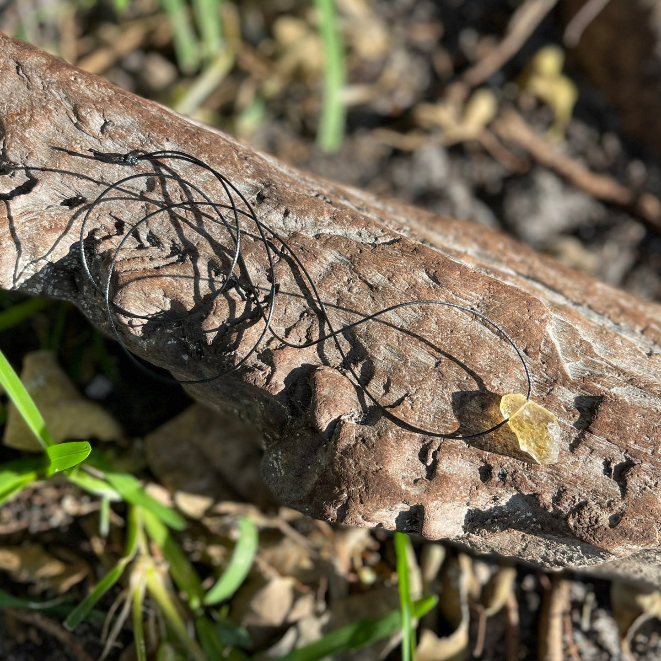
<question>between the raw citrine crystal at <532, 427> and the blade of grass at <110, 574> which is further from camera</question>
<answer>The blade of grass</answer>
<question>i need the depth for the tangled cord strand at <244, 271>
Round it.</question>
<answer>26 centimeters</answer>
<question>Is the camera more than 50 centimeters away from point <374, 317>? Reply YES or NO.</question>
<answer>NO</answer>
